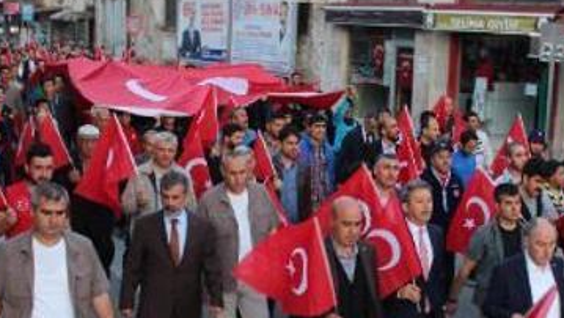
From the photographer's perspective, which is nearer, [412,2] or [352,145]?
[352,145]

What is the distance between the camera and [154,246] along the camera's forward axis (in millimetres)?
6662

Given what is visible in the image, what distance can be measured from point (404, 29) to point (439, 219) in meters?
14.2

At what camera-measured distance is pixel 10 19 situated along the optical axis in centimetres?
6755

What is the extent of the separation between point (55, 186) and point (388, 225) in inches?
81.1

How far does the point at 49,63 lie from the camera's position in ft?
53.9

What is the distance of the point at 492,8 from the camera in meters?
19.9

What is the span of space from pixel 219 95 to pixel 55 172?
429 cm

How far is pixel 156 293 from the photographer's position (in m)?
6.64

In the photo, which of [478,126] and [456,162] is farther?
[478,126]

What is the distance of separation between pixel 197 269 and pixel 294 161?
137 inches

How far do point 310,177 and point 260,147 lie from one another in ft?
1.98

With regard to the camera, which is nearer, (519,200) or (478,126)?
(519,200)

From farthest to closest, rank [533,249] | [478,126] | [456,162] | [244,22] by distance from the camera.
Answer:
[244,22] > [478,126] > [456,162] > [533,249]

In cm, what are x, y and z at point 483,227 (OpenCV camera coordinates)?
(139, 47, 729)

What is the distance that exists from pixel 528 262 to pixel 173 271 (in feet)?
7.15

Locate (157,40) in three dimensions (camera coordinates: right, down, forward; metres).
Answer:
(-4.35, -4.17, 37.69)

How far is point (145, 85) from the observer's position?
14232 millimetres

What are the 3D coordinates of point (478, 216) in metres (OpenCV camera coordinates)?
(1.60, 0.47, 8.64)

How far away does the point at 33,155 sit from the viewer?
7471 millimetres

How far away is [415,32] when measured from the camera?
22.8 meters

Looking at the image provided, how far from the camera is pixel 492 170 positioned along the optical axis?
10.6 metres

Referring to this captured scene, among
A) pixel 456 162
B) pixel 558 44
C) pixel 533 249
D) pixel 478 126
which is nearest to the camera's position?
pixel 533 249
